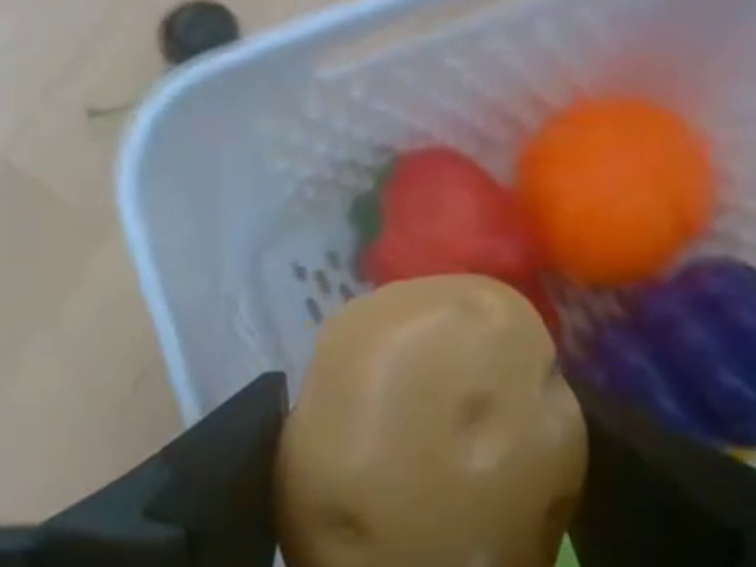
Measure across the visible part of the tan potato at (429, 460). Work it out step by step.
Physical size: about 4.2 cm
Edges: (277, 460), (587, 460)
Apparent size = 587 - 277 = 310 px
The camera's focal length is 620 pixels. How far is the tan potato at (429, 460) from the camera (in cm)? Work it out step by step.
Depth = focal length * physical size / apparent size = 620 * 4.2 / 310 = 8.4 cm
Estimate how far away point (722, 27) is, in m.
0.142
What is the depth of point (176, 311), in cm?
11.6
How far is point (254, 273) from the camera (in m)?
0.185
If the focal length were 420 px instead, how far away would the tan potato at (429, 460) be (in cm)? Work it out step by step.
Depth = focal length * physical size / apparent size = 420 * 4.2 / 310 = 5.7 cm
